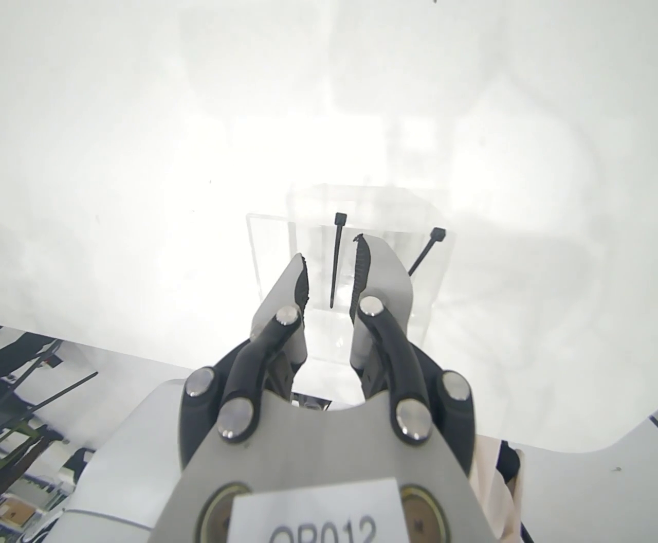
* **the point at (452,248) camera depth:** 13.8 cm
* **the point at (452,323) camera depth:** 16.3 cm
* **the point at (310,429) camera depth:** 6.5 cm
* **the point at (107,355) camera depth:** 185.5 cm
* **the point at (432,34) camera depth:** 9.6 cm
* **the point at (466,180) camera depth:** 12.0 cm
